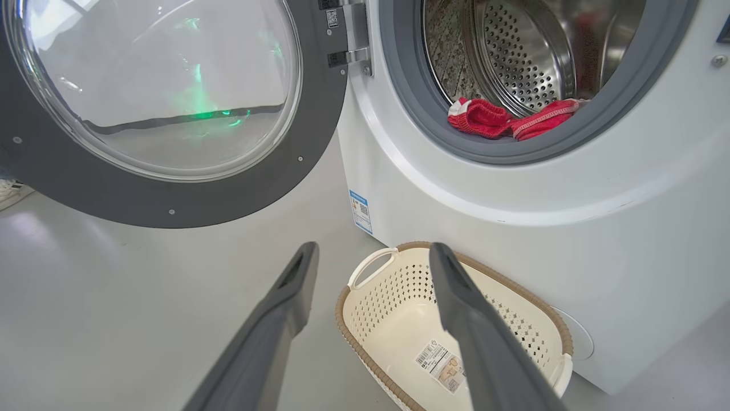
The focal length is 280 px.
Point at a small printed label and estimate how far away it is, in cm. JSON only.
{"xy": [437, 361], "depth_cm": 48.0}
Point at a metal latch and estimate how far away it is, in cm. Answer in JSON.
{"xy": [356, 56], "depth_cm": 43.0}
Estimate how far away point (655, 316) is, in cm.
28.7
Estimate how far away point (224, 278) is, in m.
0.68
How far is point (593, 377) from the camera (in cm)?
39.6
